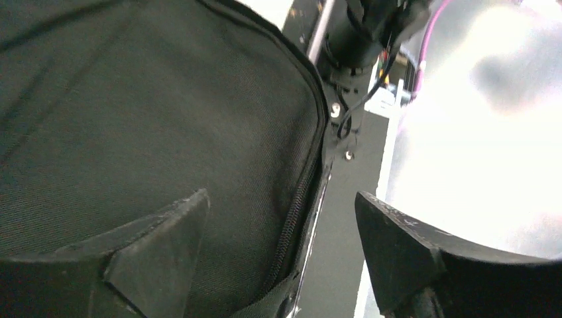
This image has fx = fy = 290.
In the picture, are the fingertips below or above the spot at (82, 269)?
above

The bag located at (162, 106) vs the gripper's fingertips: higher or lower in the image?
higher

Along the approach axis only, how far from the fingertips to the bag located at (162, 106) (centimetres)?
roughly 7.6 centimetres

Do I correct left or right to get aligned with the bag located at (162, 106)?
left

